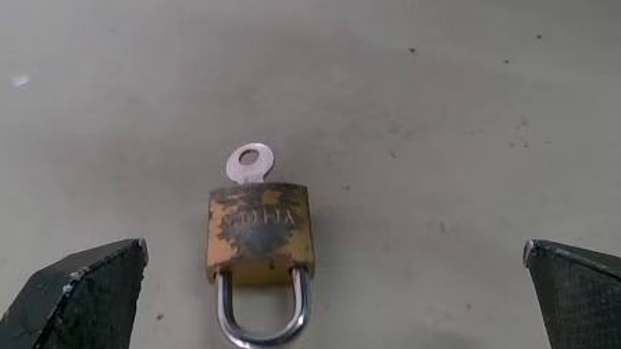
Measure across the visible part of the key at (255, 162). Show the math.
Physical size ≈ 1.2 cm
Edge pixels: (227, 162), (272, 162)
Size in pixels = 272 - 227 = 45 px
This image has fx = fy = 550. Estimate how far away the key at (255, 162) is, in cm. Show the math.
Distance from the camera = focal length × physical size / size in pixels = 550 × 1.2 / 45 = 14.7 cm
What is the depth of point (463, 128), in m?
0.149
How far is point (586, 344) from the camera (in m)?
0.082
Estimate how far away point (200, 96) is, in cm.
15.8
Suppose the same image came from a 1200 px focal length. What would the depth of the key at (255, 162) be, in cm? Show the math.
Distance from the camera = focal length × physical size / size in pixels = 1200 × 1.2 / 45 = 32.0 cm
